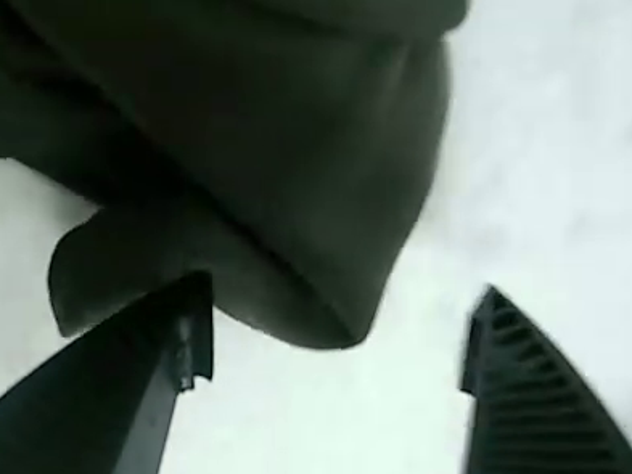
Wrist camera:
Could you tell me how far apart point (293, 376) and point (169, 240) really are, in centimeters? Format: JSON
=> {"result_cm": 4}
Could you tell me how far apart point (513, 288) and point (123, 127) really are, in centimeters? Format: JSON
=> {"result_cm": 8}
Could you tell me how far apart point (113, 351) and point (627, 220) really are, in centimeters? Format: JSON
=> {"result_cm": 10}
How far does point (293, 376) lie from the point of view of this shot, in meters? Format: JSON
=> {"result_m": 0.14}
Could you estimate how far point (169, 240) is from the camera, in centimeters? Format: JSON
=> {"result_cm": 12}
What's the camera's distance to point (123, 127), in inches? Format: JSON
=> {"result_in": 5}
